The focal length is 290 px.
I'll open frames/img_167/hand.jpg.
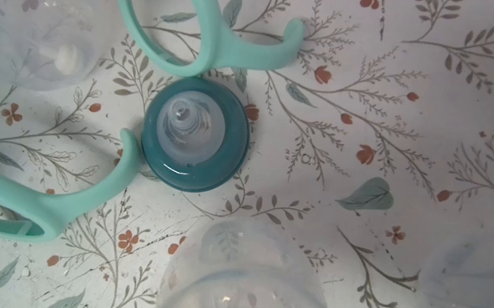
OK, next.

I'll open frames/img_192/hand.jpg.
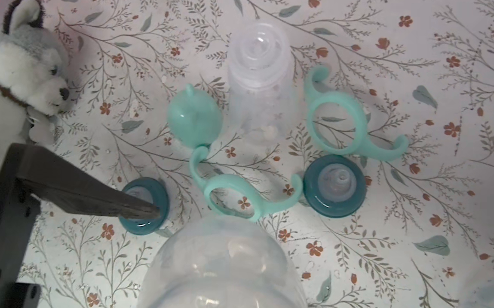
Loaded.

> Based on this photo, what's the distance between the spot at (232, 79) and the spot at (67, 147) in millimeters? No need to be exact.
283 mm
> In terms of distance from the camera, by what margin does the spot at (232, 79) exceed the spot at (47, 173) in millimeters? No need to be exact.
107 mm
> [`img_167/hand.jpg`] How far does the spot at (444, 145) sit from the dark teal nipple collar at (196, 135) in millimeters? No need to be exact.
157 mm
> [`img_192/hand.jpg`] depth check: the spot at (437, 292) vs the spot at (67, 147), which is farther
the spot at (67, 147)
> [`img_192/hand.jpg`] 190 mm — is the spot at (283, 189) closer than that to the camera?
no
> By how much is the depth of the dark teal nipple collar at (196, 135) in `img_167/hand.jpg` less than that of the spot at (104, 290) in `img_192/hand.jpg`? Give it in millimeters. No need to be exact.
169 mm
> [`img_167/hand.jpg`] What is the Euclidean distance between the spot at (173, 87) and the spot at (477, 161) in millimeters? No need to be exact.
195 mm
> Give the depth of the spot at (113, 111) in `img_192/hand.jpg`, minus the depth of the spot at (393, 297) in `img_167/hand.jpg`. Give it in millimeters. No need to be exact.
221 mm
